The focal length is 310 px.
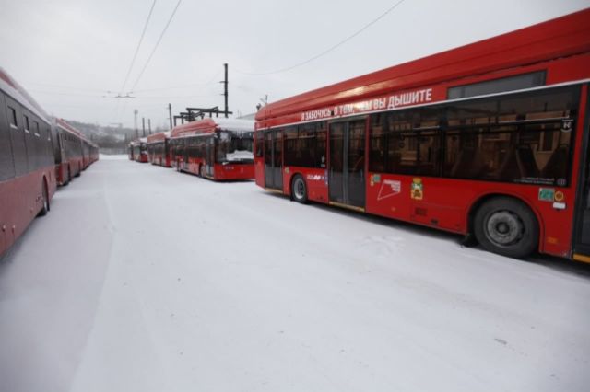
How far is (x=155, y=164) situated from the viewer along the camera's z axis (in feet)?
112

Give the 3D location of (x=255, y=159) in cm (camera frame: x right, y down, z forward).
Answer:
(-156, -145, 1241)

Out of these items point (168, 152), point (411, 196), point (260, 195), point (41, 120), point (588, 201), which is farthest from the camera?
point (168, 152)

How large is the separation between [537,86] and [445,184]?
193cm

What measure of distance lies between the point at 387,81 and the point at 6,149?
663 cm

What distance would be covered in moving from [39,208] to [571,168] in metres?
9.72

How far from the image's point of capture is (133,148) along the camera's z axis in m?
46.8

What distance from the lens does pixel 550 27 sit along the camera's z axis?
424 centimetres

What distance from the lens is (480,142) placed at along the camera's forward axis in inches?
196

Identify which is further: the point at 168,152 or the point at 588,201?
the point at 168,152

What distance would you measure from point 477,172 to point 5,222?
270 inches

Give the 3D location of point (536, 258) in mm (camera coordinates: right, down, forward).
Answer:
(3837, 987, 4930)

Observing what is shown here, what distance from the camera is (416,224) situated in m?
7.14

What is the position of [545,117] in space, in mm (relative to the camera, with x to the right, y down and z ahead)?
(3406, -1073, 4230)

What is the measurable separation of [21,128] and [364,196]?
22.3ft

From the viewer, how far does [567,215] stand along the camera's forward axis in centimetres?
412

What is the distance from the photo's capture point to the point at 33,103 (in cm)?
809

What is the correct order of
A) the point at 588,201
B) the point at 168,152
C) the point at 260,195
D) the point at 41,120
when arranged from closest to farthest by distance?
the point at 588,201, the point at 41,120, the point at 260,195, the point at 168,152

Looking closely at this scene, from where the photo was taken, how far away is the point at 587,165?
3902 mm

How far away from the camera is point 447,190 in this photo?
5527 mm

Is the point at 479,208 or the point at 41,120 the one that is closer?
the point at 479,208

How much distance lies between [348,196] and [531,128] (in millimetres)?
4059

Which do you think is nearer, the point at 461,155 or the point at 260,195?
the point at 461,155
